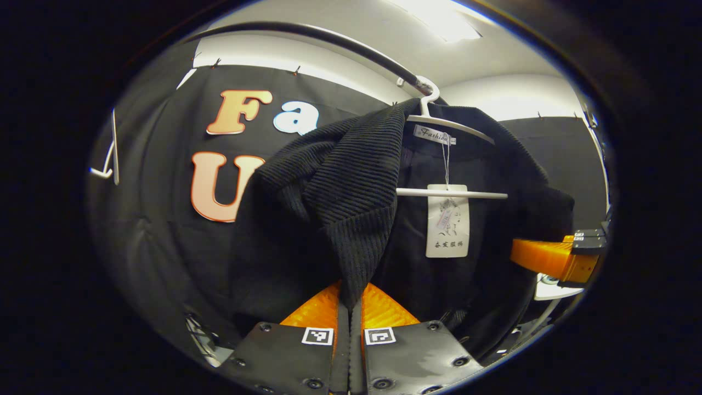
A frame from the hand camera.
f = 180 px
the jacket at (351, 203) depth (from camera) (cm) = 11
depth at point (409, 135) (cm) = 17
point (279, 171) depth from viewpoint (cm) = 11
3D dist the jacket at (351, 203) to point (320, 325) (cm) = 8
